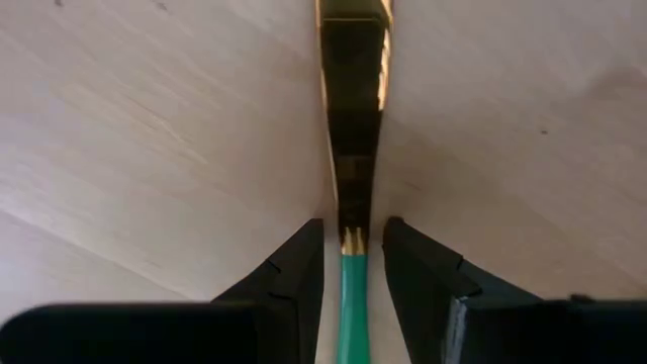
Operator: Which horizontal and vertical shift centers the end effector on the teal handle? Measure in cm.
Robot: 0.2 cm to the right, 3.5 cm down
